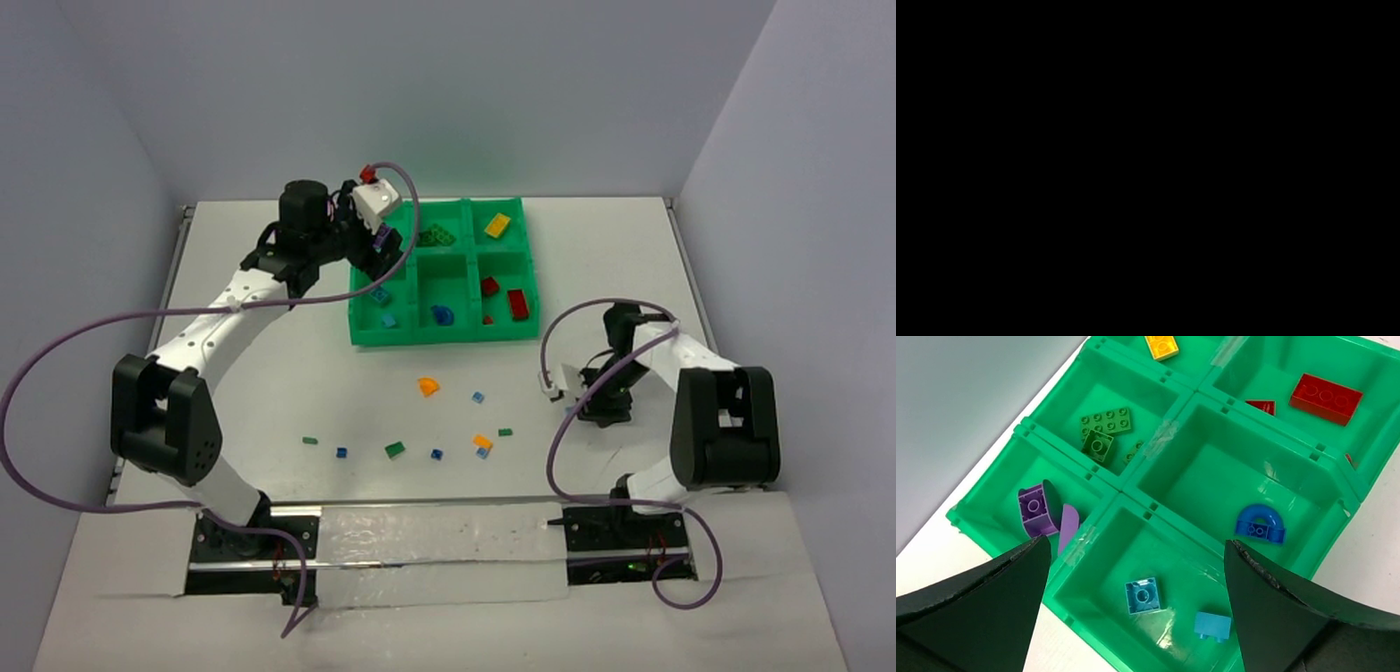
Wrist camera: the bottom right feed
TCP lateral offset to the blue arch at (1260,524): 11.2 cm right.
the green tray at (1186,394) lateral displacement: 3.9 cm right.
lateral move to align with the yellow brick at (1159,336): 1.4 cm right.
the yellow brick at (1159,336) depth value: 43.6 cm.
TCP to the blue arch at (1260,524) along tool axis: 12.2 cm.
